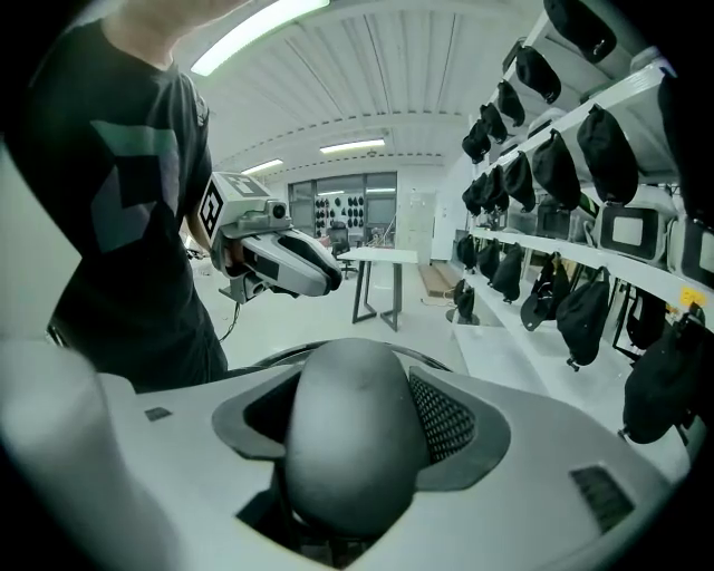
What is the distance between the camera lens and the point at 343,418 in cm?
6.9

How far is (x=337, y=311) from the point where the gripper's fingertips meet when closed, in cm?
203.7

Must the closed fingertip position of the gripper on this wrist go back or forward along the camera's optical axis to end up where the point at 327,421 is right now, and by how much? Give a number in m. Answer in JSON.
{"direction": "back", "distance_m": 0.037}

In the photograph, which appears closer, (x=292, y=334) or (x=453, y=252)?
(x=292, y=334)

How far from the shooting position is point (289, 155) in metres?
3.45

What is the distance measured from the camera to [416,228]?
385.0 centimetres

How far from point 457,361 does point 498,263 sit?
0.89 metres

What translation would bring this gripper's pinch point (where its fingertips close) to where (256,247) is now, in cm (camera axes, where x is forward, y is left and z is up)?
(5.2, 9.5, 9.2)

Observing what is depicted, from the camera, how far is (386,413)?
0.07 meters

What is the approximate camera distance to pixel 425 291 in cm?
264.5

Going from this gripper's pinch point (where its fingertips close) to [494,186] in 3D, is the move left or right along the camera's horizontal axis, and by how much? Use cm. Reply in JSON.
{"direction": "right", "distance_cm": 75.6}

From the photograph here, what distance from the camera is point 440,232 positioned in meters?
3.75

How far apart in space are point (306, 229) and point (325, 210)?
34.68 inches

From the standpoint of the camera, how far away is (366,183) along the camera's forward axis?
4308mm

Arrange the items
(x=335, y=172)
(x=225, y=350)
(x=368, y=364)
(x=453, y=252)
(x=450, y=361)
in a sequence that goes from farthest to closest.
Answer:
(x=335, y=172), (x=453, y=252), (x=225, y=350), (x=450, y=361), (x=368, y=364)

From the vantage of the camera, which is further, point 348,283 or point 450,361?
point 348,283

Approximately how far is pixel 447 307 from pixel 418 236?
2.33 meters

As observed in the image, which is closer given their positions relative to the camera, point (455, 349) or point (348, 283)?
point (455, 349)

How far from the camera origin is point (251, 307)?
227.9 cm

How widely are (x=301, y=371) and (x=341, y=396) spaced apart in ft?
0.11

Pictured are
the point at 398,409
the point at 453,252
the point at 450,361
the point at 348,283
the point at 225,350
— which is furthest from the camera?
the point at 453,252

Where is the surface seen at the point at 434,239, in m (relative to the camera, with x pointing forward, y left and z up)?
(3.837, -1.971, 1.118)

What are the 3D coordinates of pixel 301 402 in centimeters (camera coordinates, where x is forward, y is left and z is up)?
(8.1, 2.9, -6.6)

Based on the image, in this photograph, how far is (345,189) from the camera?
4.54 m

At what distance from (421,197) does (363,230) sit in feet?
5.93

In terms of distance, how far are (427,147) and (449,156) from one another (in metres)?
0.61

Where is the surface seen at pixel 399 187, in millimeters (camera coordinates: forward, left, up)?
(3874, -1165, 2469)
